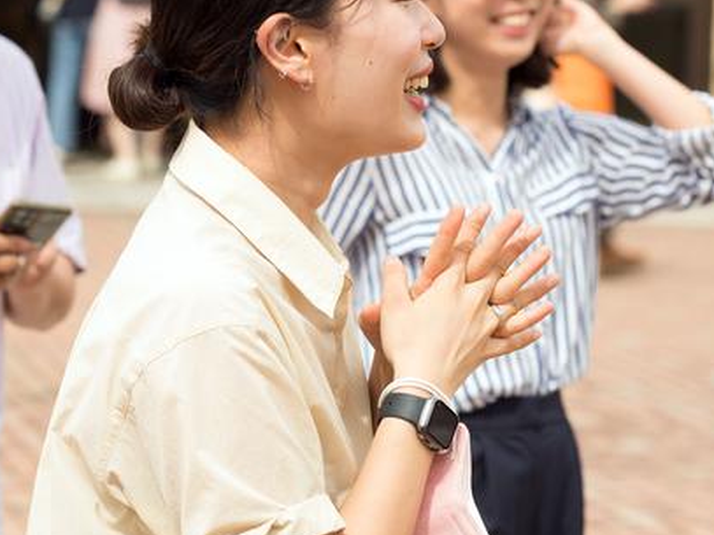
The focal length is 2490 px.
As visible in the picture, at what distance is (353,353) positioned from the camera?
2426mm

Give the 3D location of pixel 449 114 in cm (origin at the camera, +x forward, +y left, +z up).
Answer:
(374, -14, 23)

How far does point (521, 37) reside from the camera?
3792mm

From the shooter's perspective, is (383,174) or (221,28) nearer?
(221,28)

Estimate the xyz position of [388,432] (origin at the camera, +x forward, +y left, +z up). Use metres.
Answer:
(2.26, -0.03, -0.15)

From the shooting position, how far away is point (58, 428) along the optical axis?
2.26 metres

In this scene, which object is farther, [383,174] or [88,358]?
[383,174]

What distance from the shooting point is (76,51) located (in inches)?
667

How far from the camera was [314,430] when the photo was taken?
223 cm

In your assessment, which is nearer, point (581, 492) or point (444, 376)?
point (444, 376)

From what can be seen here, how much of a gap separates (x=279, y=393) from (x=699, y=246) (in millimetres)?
12887

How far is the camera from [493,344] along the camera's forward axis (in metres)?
2.38

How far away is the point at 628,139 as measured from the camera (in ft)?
12.8

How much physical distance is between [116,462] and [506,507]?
1407mm

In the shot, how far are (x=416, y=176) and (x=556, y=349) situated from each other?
329 mm

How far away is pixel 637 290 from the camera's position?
12.9 meters

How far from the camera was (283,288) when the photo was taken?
2.28 meters

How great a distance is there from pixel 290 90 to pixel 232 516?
43cm

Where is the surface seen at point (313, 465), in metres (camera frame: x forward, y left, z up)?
(2.20, 0.04, -0.17)

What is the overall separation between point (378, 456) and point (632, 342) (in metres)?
9.01

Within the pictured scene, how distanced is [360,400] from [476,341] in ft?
0.47
